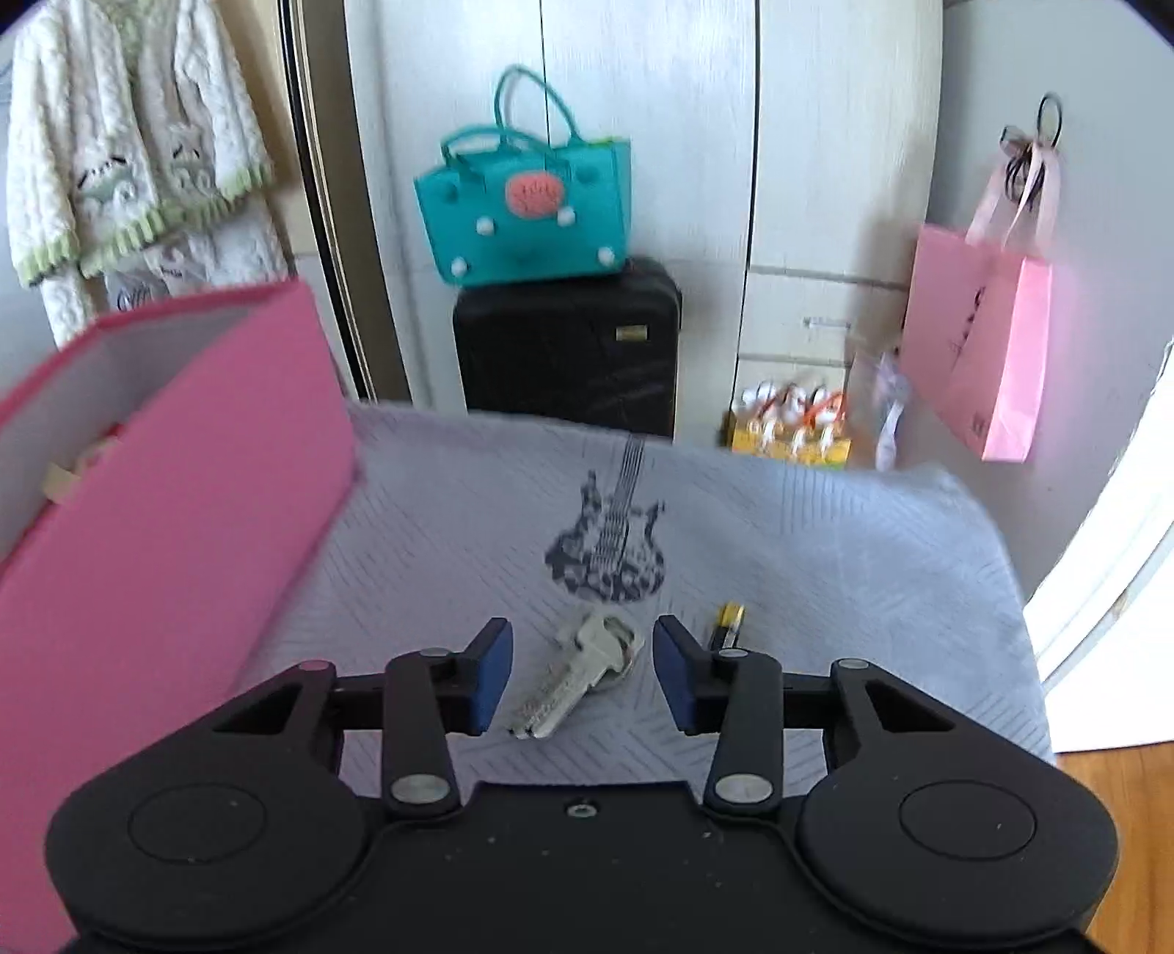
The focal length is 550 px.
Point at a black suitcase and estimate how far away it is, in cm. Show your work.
Position in the image: (566, 346)
Edges: (454, 335), (678, 349)
Apparent span = √((678 − 454)² + (349 − 335)²) = 224 px
Actual span ≈ 34.7 cm
Depth = focal length × actual span ÷ apparent span = 550 × 34.7 ÷ 224 = 85.2 cm
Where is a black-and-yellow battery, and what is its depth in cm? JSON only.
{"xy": [727, 624], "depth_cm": 19.2}
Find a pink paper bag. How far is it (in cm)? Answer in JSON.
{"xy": [976, 338], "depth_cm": 54.3}
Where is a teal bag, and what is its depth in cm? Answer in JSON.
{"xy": [525, 213], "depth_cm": 69.4}
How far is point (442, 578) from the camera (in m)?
0.220
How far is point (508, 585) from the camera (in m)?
0.218
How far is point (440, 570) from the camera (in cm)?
22.3
